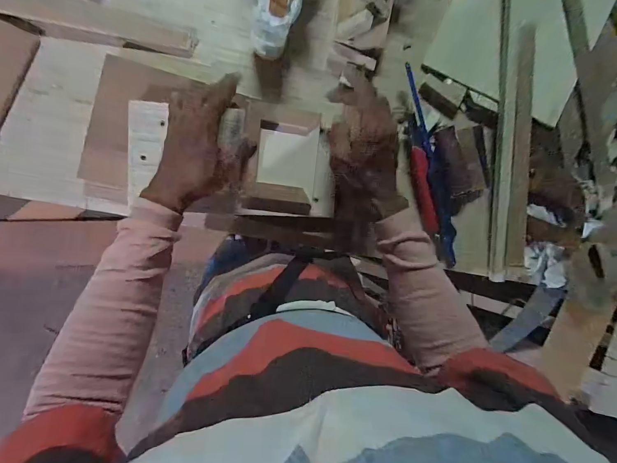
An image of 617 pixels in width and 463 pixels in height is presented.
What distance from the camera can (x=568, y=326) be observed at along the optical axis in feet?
1.741

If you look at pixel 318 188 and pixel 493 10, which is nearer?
pixel 318 188

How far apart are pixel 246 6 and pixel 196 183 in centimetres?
24.8

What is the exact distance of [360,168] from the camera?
0.324 meters

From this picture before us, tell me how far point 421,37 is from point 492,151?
8.04 inches

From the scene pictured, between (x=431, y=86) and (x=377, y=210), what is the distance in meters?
0.241

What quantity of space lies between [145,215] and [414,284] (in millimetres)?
296

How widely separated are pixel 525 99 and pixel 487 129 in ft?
0.211

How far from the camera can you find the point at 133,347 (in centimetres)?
28.8

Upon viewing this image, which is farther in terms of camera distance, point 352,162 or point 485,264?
point 485,264

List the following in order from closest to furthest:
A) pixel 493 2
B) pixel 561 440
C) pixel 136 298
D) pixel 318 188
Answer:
pixel 561 440 → pixel 136 298 → pixel 318 188 → pixel 493 2

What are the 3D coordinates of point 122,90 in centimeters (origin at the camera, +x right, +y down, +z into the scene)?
(-24.1, -18.3, 38.7)

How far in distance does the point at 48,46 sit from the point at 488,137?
0.621 meters

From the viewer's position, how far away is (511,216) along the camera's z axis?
0.452m

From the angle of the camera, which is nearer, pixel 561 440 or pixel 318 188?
pixel 561 440

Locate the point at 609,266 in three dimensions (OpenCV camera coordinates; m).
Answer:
(0.502, 0.059, 0.497)

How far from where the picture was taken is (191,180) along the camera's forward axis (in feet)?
1.020

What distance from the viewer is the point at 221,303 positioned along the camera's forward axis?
402mm

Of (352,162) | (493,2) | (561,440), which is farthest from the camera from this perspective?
(493,2)

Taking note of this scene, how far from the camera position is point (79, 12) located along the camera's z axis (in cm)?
39.6

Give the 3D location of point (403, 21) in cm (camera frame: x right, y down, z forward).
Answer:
(14.5, -32.2, 45.8)

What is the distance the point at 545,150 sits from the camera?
0.472 meters

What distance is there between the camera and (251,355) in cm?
28.1
